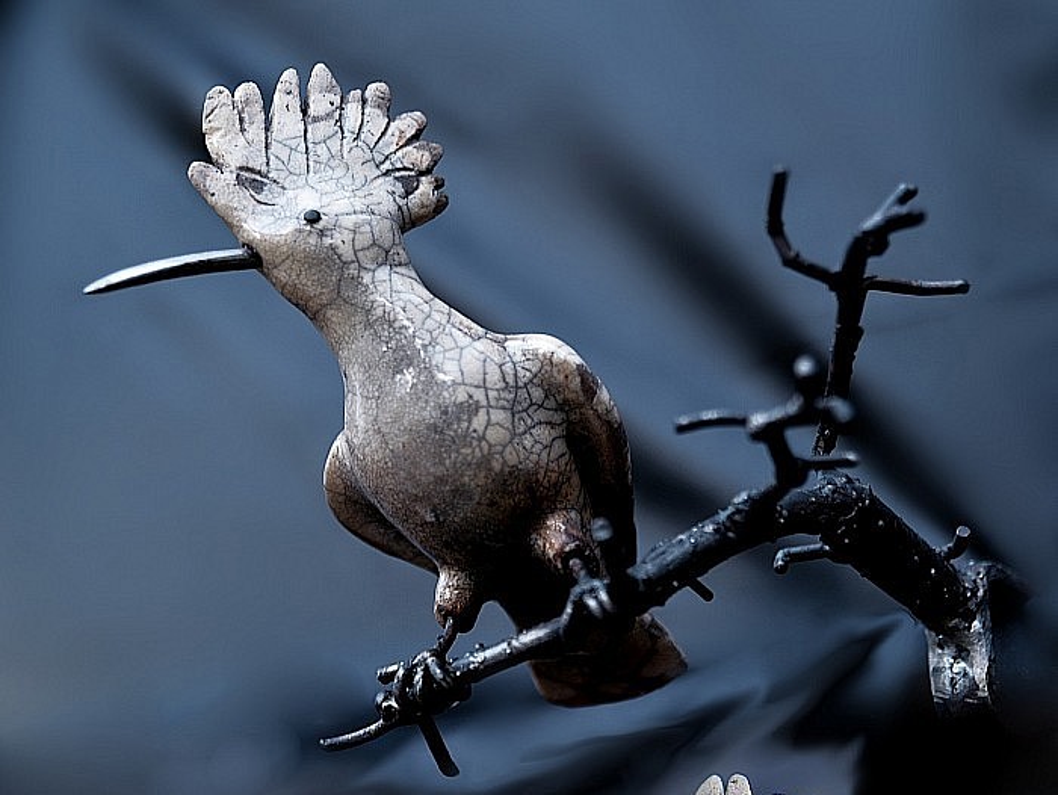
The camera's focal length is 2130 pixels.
Prompt: Width of the ceramic bird sculpture at (x=425, y=374) please. Use centimeters. Just the number.
Response: 9.4

Prompt: Longest visible extent of the ceramic bird sculpture at (x=425, y=374)? Use centimeters. Just the number.
Response: 26.0

Prompt: Give me the range from the camera to the ceramic bird sculpture at (x=425, y=374). Use centimeters. Just the number.
Response: 74.4

